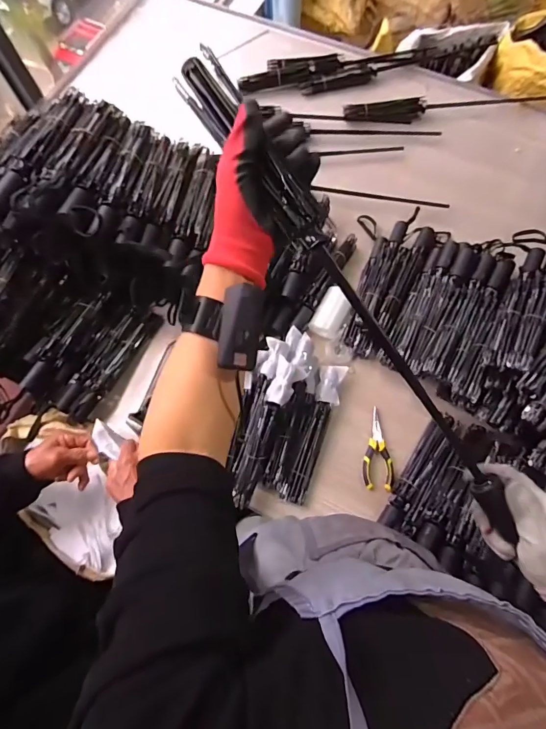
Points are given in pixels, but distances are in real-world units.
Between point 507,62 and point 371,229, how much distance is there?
838 millimetres

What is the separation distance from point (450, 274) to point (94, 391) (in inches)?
29.55

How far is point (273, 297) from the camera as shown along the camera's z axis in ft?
2.781

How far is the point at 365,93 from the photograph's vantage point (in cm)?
106.1

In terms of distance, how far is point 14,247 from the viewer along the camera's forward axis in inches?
29.61

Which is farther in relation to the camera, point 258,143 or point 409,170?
point 409,170

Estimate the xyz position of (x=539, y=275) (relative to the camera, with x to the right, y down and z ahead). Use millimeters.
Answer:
(498, -166, 731)

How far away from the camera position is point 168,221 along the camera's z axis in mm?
739

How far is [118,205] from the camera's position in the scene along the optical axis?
0.677 metres

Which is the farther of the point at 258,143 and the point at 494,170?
the point at 494,170

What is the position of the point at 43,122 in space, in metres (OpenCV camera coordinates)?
(-0.407, -0.428, 0.695)

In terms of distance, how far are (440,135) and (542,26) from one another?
722 millimetres

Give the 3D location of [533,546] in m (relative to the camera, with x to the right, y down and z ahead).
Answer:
(0.238, 0.166, 0.358)

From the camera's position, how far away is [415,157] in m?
0.979

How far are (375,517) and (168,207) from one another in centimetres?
70.0

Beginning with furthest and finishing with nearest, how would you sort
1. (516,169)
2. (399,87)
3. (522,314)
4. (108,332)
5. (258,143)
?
(399,87)
(516,169)
(108,332)
(522,314)
(258,143)

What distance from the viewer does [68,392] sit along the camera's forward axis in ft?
2.603

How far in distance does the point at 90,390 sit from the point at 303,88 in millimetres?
961

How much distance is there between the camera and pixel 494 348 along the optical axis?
71.6cm

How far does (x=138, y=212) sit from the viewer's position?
0.694 metres

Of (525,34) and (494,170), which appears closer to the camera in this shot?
(494,170)

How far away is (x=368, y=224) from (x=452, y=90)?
1.723 ft

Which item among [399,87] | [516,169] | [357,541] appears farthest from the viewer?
[399,87]
